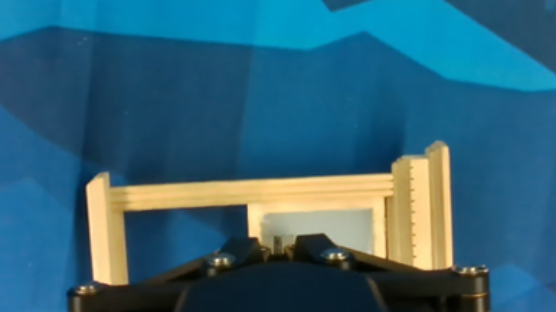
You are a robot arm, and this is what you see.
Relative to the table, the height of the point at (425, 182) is 0.8 inches.
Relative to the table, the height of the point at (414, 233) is 0.8 inches.
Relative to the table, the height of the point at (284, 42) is 0.0 inches.
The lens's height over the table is 10.8 inches.
